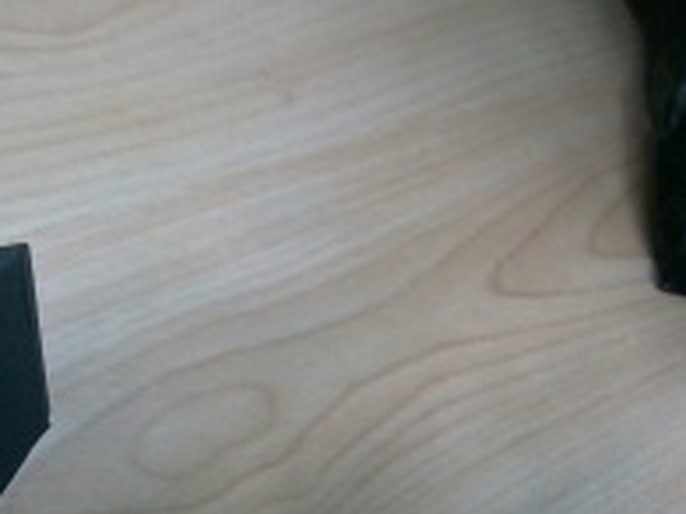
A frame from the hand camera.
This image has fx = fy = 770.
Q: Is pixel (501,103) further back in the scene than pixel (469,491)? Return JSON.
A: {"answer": true}
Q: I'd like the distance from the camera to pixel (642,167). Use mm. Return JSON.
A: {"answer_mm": 190}
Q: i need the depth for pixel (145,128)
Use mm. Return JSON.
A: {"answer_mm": 157}
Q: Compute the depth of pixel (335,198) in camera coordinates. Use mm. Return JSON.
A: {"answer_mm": 160}
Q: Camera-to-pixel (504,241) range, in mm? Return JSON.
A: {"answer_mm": 165}
